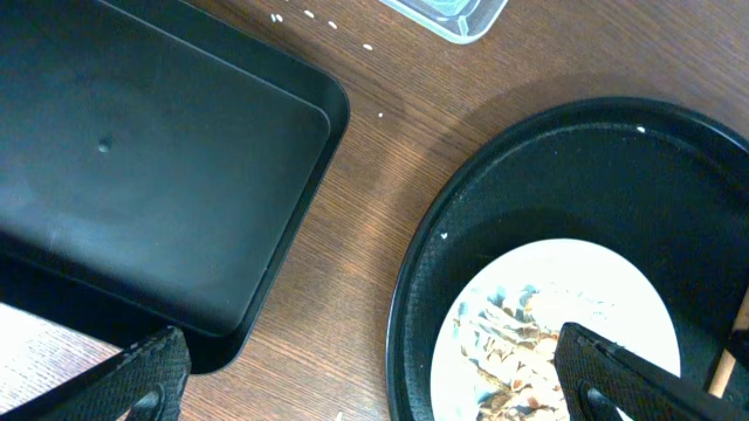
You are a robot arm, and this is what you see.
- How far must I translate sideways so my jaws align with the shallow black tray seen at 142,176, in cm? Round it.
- The left/right gap between the gripper fingers and the shallow black tray seen at 142,176 measures 15 cm to the left.
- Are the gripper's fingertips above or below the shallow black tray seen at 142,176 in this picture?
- The gripper's fingertips appear below the shallow black tray seen at 142,176 in the picture.
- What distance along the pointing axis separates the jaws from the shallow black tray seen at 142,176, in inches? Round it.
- The shallow black tray seen at 142,176 lies ahead of the gripper tips, along the gripper axis, by 6 in.
